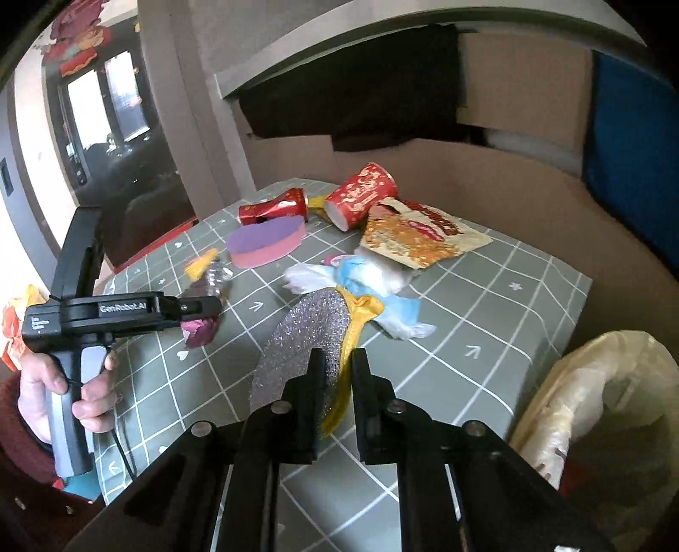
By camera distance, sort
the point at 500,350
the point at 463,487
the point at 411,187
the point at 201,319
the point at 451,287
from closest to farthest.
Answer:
1. the point at 463,487
2. the point at 500,350
3. the point at 201,319
4. the point at 451,287
5. the point at 411,187

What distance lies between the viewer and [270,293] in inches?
11.01

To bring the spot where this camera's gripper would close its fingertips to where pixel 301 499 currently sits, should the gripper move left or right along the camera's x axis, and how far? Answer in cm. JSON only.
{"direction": "left", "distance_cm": 2.4}

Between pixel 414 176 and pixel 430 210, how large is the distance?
9.9 cm

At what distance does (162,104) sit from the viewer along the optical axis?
0.539 meters

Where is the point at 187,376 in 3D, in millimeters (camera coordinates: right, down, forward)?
(-143, 84, 208)

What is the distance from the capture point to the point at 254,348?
226 mm

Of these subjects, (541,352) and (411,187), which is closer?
(541,352)

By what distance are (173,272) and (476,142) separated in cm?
48.3

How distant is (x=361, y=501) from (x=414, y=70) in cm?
43.2

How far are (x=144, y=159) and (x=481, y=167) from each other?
121.3cm

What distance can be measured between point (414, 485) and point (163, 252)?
0.526 meters

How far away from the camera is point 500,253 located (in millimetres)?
267

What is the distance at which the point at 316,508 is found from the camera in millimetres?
119

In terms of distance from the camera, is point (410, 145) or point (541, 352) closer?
point (541, 352)

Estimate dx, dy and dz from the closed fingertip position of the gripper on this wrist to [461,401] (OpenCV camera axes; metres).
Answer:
(0.086, 0.043, 0.029)

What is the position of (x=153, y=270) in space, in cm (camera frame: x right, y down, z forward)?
(-32.3, -3.1, 37.5)

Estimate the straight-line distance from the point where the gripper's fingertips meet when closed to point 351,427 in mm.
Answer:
67

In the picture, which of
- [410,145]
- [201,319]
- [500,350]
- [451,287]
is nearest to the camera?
[500,350]

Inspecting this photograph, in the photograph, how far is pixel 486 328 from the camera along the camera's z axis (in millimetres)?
199

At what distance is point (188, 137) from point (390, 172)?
0.711 m

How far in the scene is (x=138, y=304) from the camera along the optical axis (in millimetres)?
133

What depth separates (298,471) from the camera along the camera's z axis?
14.1 centimetres

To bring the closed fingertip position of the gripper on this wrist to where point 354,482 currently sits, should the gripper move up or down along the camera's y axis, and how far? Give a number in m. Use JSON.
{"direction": "down", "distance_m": 0.085}

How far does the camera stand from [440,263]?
0.273 metres

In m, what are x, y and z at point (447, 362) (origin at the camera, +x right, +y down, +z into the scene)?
(0.085, 0.057, 0.184)
